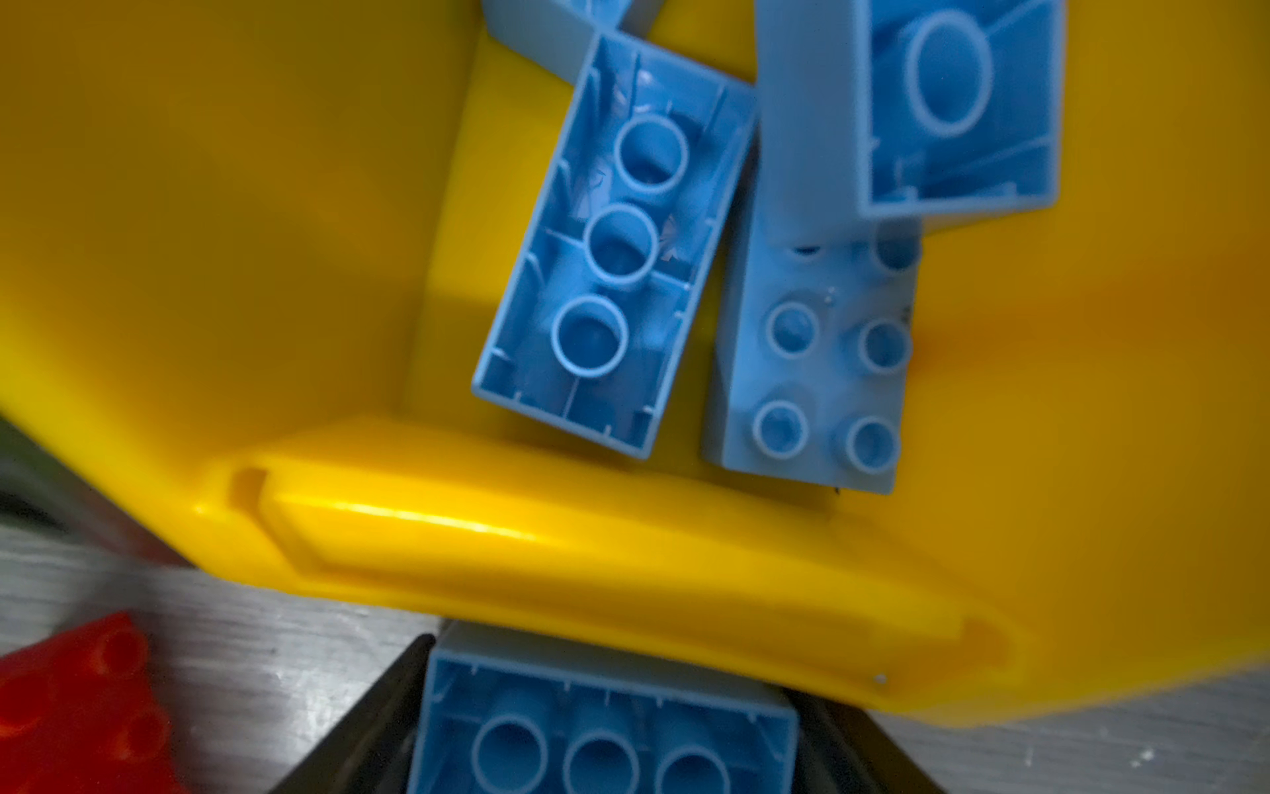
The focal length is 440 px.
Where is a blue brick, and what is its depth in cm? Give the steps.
Position in the image: (549, 715)
Opposite edges: (422, 708), (792, 708)
Span in the image = 792 - 422 = 370 px
Physical span ~ 5.8 cm
Distance from the camera = focal length * physical span / span in the image = 440 * 5.8 / 370 = 6.9 cm
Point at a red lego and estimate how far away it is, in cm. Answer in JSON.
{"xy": [86, 726], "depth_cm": 7.9}
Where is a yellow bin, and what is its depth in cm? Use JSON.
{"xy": [1104, 384], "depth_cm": 5.1}
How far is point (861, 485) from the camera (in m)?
0.08
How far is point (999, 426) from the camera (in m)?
0.06
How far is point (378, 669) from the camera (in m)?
0.10
